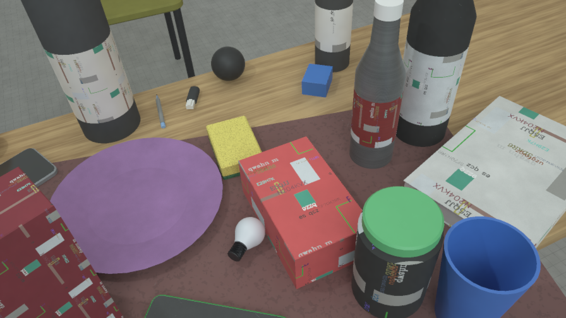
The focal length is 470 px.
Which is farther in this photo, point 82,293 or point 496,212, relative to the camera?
point 496,212

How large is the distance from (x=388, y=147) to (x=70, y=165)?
0.447m

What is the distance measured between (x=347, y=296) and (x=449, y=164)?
0.221 m

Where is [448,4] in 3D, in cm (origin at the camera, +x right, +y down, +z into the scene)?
(18.5, -17.3, 52.9)

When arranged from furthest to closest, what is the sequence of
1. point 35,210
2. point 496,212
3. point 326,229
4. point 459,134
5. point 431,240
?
1. point 459,134
2. point 496,212
3. point 326,229
4. point 431,240
5. point 35,210

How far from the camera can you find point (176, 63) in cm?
215.9

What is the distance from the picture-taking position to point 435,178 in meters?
0.593

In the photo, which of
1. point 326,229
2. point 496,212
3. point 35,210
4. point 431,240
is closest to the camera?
point 35,210

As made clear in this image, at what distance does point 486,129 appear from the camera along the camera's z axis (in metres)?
0.651

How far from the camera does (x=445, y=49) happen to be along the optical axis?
1.829 ft

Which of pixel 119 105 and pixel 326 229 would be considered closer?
pixel 326 229

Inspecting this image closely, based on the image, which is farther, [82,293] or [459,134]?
[459,134]

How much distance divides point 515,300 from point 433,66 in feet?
0.950

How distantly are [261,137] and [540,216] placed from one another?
37.6cm

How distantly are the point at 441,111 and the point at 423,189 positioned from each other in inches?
4.62

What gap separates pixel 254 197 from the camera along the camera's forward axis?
1.866 feet

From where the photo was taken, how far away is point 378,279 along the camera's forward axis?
44.4cm

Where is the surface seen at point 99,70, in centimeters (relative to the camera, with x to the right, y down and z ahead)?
(-24.3, -11.8, 62.8)

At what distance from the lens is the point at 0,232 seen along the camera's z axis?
1.119ft

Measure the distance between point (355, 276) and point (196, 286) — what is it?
0.594 ft

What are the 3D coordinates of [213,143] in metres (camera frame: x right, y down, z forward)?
(-0.096, -0.022, 0.659)

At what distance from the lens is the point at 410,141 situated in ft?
2.201

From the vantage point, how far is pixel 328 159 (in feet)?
2.177
